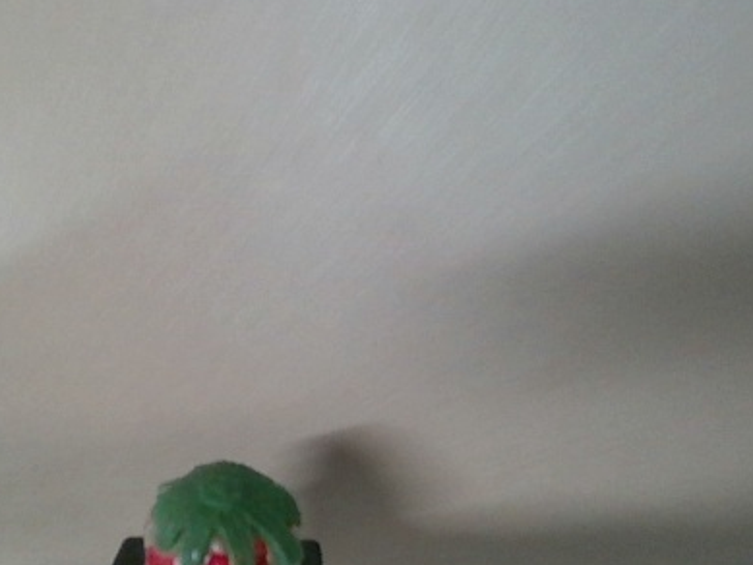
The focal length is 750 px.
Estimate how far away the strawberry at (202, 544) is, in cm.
14.2
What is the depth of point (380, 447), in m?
0.18
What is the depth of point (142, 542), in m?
0.16
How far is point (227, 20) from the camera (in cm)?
17.5
